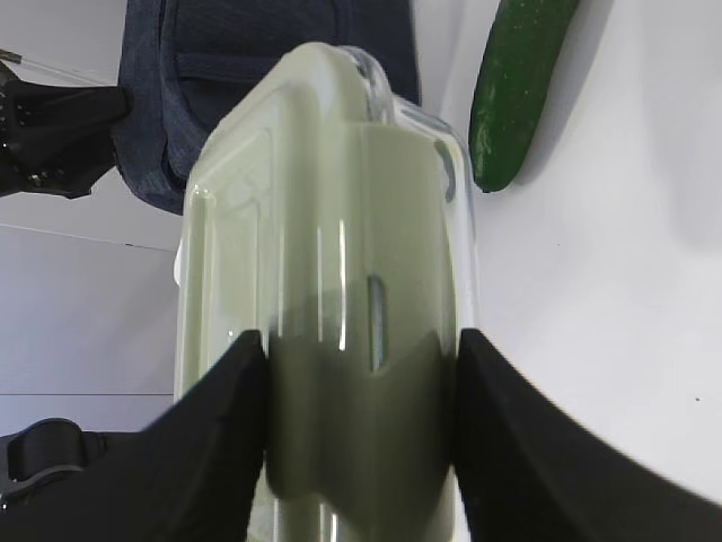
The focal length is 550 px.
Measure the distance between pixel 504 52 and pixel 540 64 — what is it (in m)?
0.022

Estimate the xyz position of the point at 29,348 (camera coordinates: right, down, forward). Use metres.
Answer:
(-0.893, 0.261, 1.494)

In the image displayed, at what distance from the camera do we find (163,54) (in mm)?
337

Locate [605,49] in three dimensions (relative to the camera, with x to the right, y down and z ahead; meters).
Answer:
(0.140, -0.117, 0.323)

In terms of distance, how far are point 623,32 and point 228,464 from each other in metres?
0.325

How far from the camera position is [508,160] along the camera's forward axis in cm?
33.6

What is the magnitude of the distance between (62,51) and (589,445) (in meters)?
1.409

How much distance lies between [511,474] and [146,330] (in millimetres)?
1715

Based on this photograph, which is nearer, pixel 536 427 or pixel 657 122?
pixel 536 427

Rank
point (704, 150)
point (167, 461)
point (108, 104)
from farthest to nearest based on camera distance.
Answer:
point (108, 104) → point (704, 150) → point (167, 461)

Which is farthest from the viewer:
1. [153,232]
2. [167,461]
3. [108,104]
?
[153,232]

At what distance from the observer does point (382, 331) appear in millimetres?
89

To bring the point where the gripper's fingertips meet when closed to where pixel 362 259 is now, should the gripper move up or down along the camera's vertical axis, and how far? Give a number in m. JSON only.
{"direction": "up", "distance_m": 0.024}

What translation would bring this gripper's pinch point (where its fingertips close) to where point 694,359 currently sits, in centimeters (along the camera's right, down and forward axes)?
(15.4, 2.5, 13.7)

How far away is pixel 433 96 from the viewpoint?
43.9cm

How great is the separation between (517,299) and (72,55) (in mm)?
1239

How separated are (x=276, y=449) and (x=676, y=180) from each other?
10.22 inches

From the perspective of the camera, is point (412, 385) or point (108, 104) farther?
point (108, 104)

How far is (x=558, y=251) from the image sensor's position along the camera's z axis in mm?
325

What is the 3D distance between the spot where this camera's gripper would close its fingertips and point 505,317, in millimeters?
244

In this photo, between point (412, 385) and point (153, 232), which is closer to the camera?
point (412, 385)

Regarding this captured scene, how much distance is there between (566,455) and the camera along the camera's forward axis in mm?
73

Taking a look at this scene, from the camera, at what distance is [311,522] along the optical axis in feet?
0.292

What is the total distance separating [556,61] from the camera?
1.144ft

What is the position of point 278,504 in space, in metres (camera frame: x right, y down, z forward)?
(-0.014, 0.043, 0.094)

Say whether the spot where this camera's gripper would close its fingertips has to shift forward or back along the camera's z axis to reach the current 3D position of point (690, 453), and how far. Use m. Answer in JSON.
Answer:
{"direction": "forward", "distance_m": 0.132}

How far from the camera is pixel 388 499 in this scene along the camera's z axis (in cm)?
8.6
